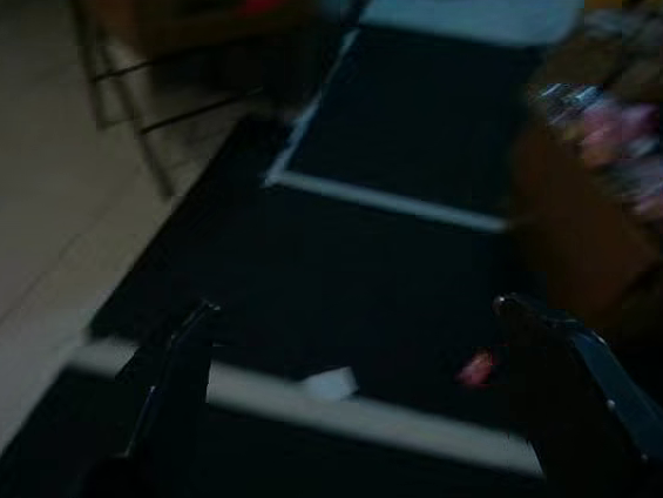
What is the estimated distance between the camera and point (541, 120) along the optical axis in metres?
1.023

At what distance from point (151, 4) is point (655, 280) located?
1021mm

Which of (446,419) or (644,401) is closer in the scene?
(644,401)

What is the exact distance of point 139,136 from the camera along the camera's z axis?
3.897ft

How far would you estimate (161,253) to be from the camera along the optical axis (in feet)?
3.681

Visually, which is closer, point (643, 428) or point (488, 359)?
point (643, 428)

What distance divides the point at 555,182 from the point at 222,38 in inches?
30.12

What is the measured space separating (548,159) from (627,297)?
329 millimetres

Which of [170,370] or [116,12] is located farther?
[116,12]

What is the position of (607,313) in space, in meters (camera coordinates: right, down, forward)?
(0.509, 0.118, 0.885)

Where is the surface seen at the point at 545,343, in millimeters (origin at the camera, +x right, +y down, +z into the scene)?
(39, 17, 87)

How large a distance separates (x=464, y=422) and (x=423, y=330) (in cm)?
20.2

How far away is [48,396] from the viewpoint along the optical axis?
0.873 meters

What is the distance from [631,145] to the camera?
941 millimetres

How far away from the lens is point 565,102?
99.8cm

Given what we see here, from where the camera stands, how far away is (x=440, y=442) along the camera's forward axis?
2.792 ft

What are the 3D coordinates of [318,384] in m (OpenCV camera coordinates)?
(-0.025, 0.258, 0.911)

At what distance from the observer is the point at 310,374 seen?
926 millimetres

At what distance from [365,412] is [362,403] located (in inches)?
0.74

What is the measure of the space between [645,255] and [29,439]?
3.590 feet

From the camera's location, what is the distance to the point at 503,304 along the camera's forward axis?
0.364ft
